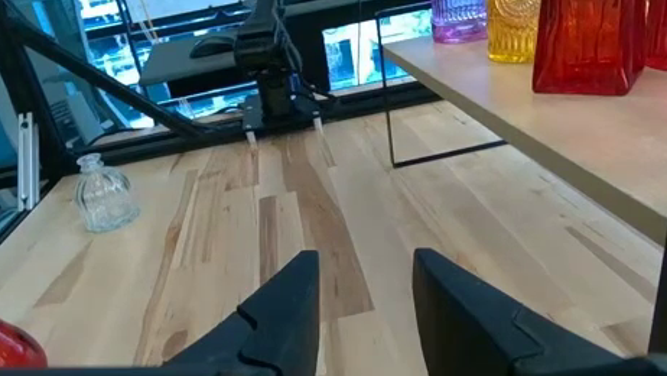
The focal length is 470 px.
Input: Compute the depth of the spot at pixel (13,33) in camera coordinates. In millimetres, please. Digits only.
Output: 634
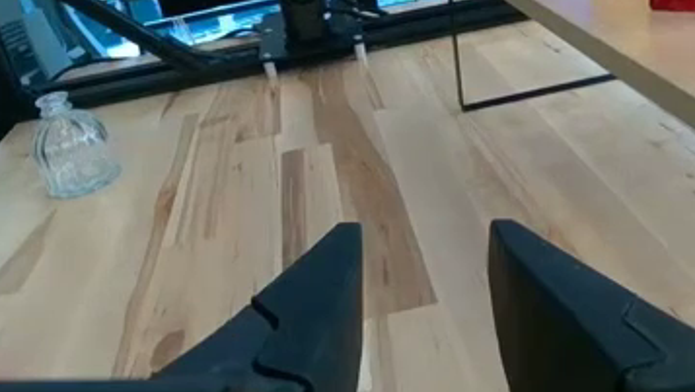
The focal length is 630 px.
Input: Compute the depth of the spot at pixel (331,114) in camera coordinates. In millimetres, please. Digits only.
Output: 608
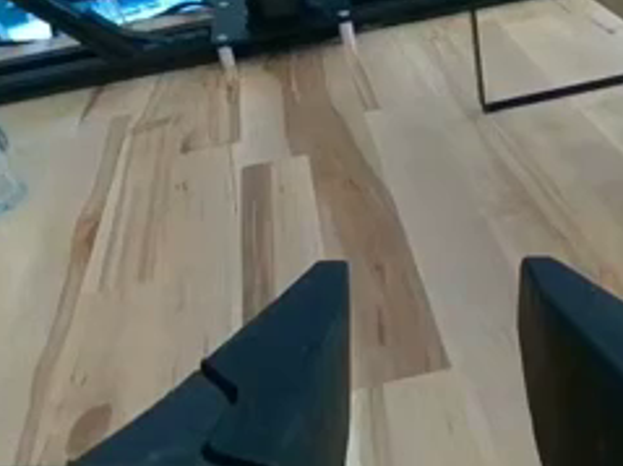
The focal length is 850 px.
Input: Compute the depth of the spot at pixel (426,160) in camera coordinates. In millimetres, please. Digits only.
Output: 515
